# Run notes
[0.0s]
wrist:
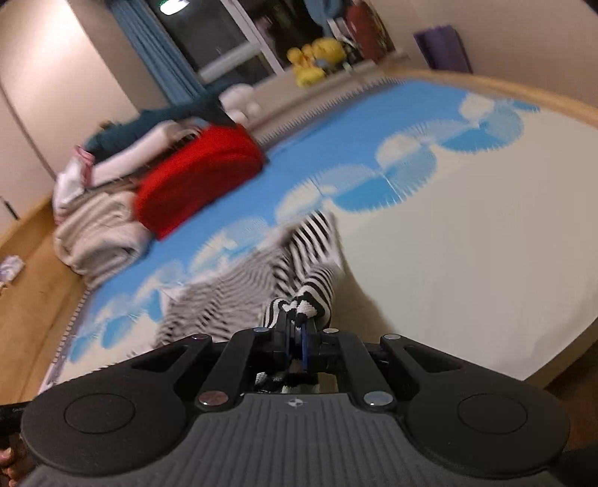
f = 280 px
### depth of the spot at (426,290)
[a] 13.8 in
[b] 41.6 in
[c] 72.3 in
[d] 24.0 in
[a]

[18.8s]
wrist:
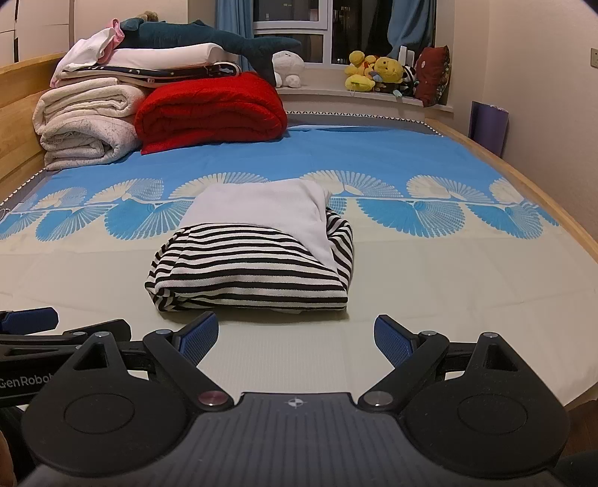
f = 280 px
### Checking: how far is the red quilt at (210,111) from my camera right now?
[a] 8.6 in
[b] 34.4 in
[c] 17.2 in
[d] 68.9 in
[b]

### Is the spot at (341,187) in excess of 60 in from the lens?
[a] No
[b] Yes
[a]

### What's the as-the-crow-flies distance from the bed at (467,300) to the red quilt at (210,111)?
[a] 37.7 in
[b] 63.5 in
[a]

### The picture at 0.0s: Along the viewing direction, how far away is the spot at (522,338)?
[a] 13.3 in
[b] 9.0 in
[b]

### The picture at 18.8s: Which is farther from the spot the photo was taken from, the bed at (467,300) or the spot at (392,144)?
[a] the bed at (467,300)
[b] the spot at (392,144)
[b]

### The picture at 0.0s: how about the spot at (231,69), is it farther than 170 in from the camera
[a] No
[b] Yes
[a]

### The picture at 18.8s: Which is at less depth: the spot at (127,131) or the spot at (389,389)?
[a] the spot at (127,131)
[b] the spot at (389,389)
[b]

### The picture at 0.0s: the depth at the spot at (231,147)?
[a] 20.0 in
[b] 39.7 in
[b]

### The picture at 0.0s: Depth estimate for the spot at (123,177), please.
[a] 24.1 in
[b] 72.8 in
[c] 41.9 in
[c]

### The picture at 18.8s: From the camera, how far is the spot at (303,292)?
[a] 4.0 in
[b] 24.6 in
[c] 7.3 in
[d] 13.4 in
[d]

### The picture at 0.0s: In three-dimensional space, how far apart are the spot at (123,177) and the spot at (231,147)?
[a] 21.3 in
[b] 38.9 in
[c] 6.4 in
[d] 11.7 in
[a]

